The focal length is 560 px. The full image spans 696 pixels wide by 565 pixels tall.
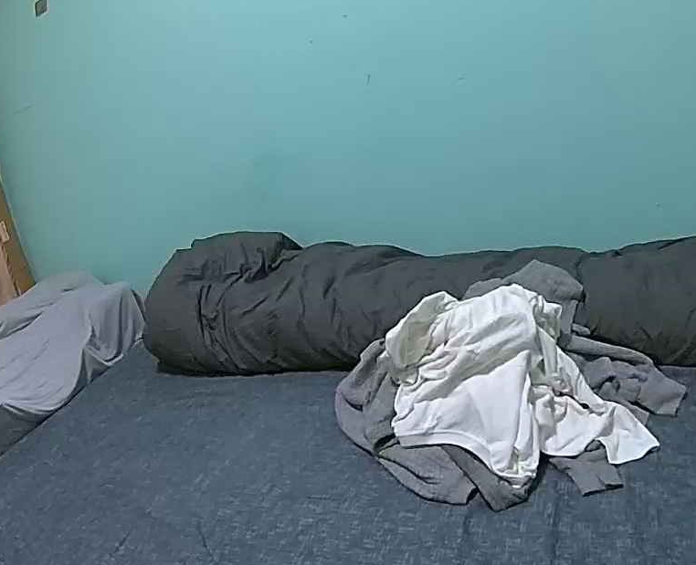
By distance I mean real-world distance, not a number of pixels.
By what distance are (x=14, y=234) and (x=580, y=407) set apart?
2029mm

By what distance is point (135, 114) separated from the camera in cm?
157.7

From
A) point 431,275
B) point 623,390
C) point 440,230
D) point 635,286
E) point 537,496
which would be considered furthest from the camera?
point 440,230

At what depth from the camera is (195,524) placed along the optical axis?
0.743m

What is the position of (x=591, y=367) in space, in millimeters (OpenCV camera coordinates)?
(404, 134, 864)

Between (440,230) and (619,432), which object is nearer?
(619,432)

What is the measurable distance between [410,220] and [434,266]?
0.226 m

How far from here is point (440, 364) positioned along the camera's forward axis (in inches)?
31.20

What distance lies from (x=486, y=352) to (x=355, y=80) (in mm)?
847

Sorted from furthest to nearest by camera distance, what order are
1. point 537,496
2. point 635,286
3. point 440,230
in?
point 440,230
point 635,286
point 537,496

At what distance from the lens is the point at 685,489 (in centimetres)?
61.0

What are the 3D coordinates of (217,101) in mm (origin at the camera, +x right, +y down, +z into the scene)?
(-373, -509, 1477)

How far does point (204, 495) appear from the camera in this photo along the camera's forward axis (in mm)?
809

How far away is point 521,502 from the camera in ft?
2.189

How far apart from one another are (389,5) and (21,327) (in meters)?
1.323

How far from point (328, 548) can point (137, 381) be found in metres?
0.783

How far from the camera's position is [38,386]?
121.1 centimetres

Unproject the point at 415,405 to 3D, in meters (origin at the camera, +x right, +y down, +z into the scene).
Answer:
(0.097, 0.178, 0.794)

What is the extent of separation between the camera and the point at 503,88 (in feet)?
3.993

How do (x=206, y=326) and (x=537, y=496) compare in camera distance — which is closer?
(x=537, y=496)

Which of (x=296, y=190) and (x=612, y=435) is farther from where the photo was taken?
(x=296, y=190)

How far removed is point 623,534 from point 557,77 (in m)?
0.999

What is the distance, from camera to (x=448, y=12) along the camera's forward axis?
1.209 meters
